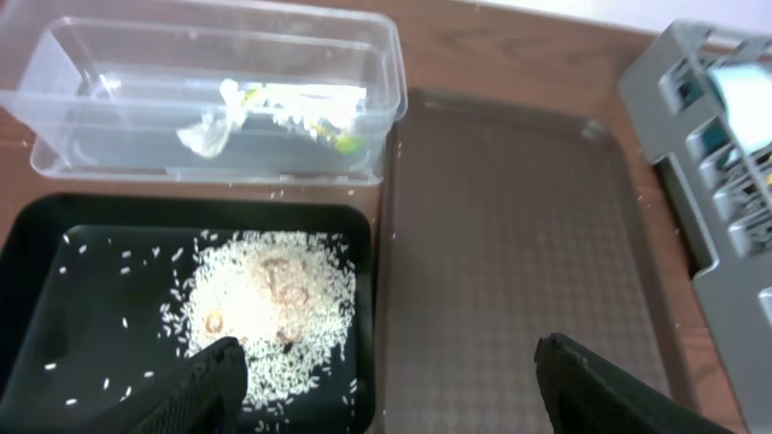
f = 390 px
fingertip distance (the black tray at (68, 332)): 32.0 centimeters
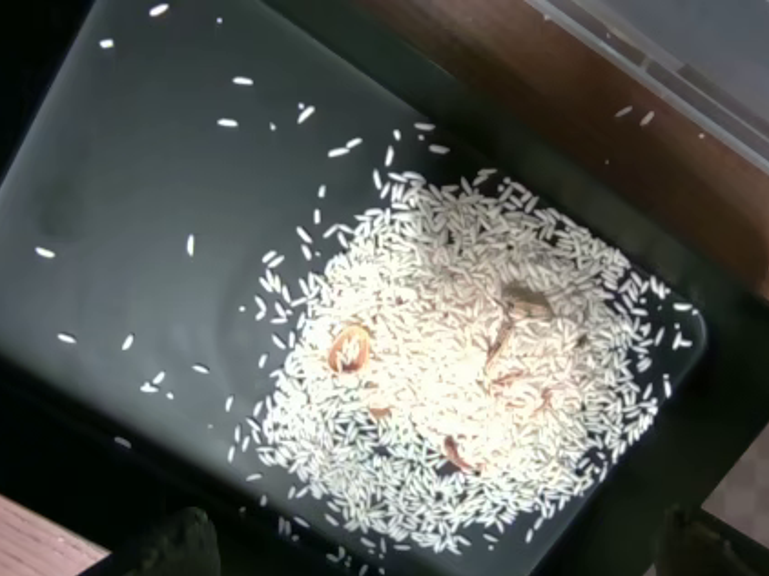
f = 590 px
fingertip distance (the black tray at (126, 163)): 17.7 centimeters
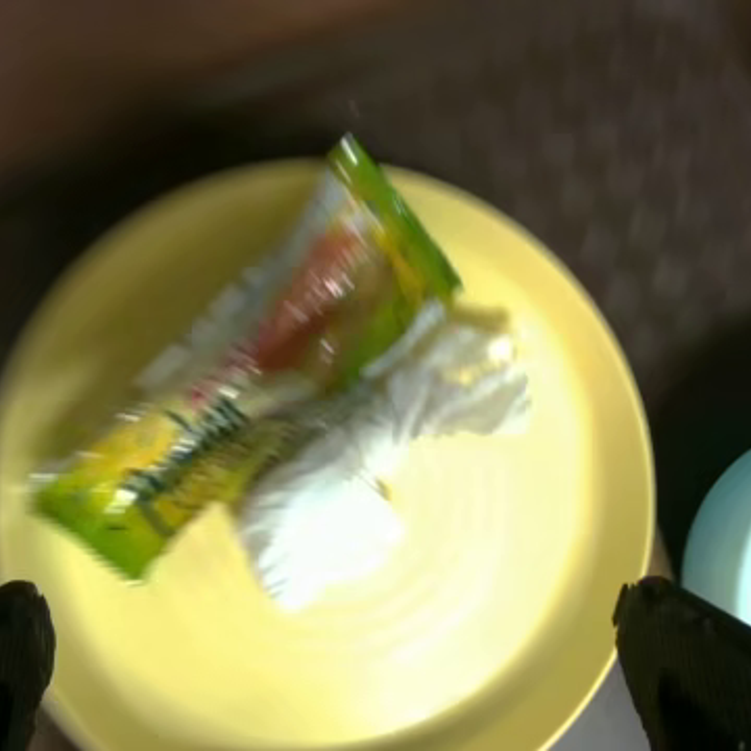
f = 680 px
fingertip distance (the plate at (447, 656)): 12.8 centimeters
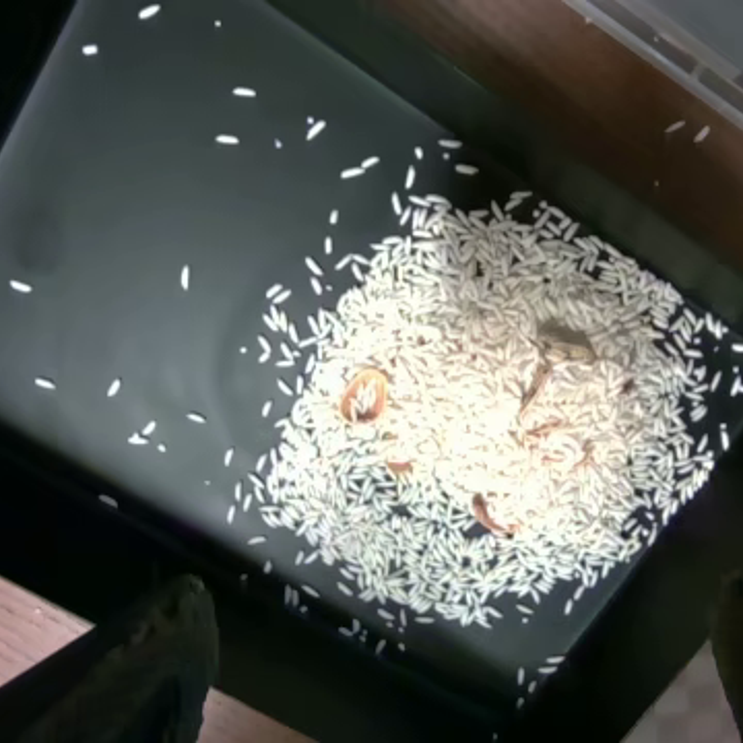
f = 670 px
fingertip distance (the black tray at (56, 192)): 18.7 centimeters
